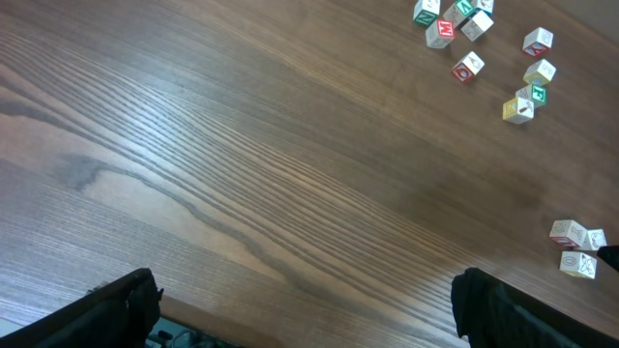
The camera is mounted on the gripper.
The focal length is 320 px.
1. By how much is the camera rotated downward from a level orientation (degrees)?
74°
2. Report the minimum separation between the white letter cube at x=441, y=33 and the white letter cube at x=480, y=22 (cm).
4.2 centimetres
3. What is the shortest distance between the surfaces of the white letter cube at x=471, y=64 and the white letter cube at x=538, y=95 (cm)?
8.1 centimetres
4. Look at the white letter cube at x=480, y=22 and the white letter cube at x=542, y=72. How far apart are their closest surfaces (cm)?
9.9 centimetres
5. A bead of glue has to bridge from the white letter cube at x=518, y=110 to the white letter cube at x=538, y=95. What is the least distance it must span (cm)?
1.2 centimetres
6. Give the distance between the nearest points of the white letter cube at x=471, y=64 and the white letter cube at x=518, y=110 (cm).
7.2 centimetres
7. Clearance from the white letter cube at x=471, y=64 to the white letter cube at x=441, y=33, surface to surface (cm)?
3.4 centimetres
